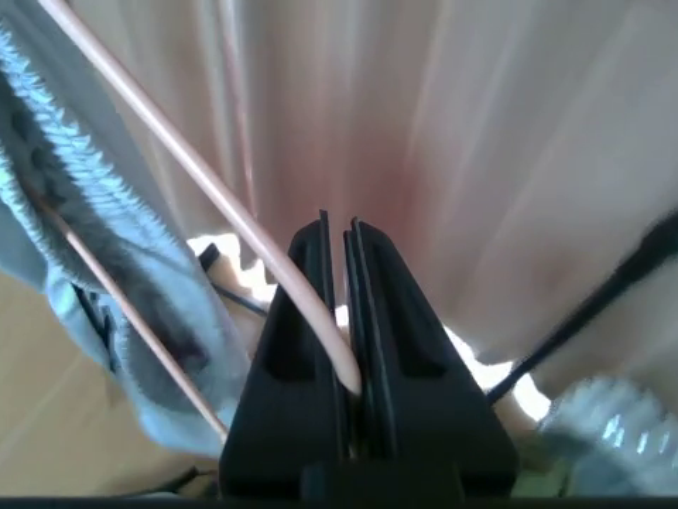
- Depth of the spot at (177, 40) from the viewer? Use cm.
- 70.1 cm from the camera.
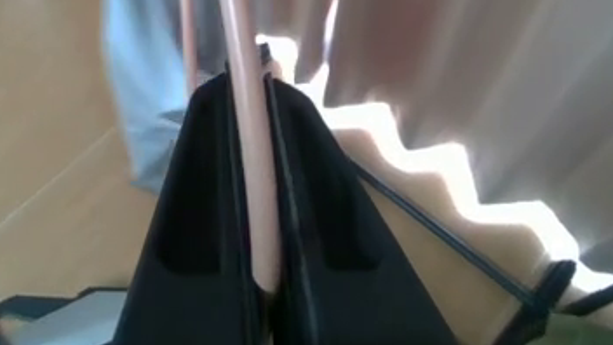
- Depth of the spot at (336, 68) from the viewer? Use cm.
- 116.5 cm from the camera.
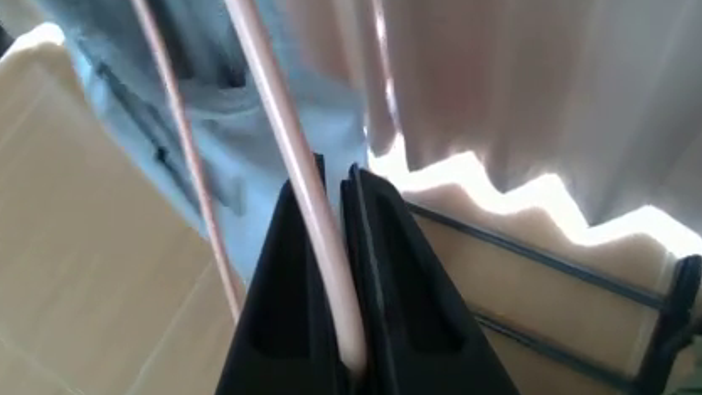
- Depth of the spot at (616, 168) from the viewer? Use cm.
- 101.2 cm from the camera.
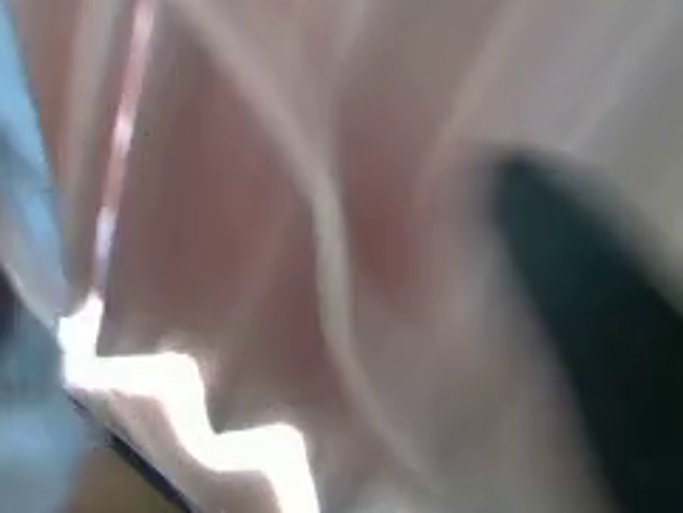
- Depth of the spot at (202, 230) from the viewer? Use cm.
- 98.8 cm from the camera.
